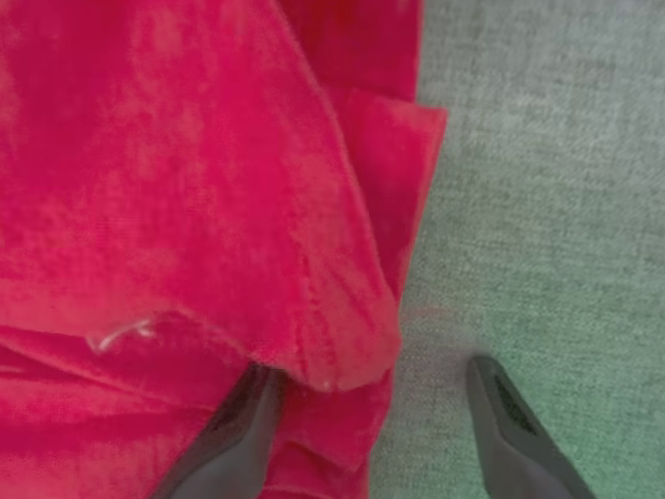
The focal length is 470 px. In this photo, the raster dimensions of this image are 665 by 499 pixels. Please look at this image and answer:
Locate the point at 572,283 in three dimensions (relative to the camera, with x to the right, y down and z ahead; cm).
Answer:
(4.8, 0.7, 8.9)

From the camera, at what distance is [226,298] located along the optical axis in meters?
0.10

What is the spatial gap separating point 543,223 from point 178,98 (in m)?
0.07

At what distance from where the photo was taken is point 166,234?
99 millimetres

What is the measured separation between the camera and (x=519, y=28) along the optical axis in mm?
87

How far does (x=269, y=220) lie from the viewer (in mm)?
92

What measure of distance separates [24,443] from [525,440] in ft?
0.36

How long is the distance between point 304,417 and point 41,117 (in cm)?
8.1

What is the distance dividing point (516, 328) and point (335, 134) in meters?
0.05

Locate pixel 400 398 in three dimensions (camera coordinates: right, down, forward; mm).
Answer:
(14, 31, 96)

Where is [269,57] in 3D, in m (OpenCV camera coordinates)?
(-0.011, -0.035, 0.089)

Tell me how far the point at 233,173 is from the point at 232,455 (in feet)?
0.17

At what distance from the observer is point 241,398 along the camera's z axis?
0.295 feet

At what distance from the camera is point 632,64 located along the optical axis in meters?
0.09

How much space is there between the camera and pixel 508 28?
0.09 m

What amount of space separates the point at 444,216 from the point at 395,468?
5.4cm

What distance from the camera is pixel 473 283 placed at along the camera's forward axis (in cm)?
9.2

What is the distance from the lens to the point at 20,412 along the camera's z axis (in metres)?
0.11
